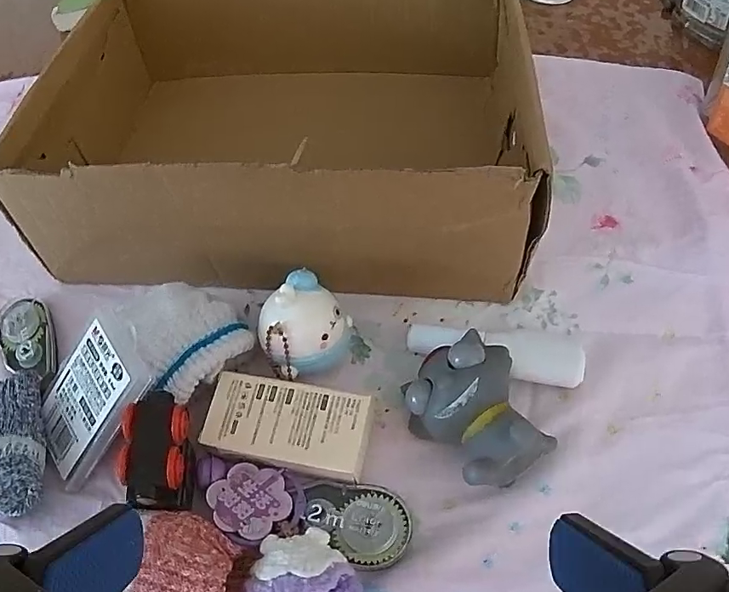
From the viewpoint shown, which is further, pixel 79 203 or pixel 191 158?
pixel 191 158

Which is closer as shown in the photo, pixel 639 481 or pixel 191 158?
pixel 639 481

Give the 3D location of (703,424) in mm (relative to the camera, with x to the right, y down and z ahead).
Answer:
(183, 64, 301)

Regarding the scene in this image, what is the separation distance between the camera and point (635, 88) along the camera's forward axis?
45.7 centimetres

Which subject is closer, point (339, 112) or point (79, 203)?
point (79, 203)

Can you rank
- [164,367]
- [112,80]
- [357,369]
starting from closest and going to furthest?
1. [164,367]
2. [357,369]
3. [112,80]

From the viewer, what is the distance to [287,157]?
0.428 metres

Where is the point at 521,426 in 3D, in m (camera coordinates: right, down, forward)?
(0.069, 0.056, 0.268)

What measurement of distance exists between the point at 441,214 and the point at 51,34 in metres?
0.535

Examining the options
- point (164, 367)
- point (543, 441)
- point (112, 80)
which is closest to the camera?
point (543, 441)

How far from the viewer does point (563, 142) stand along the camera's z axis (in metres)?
0.425

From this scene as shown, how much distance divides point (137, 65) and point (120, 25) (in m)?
0.043

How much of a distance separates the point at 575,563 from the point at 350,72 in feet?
1.421

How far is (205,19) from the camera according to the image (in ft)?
1.448

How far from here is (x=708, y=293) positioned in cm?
34.7

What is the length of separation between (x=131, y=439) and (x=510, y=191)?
0.203m

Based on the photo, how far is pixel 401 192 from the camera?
27.9 cm

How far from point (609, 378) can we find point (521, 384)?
0.164 feet

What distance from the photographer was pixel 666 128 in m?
0.429

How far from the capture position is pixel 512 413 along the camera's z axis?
275 millimetres

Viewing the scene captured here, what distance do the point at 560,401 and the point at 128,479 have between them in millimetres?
216

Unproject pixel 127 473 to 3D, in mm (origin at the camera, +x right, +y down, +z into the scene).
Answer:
(-106, 77, 260)

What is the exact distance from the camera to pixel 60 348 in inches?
13.93
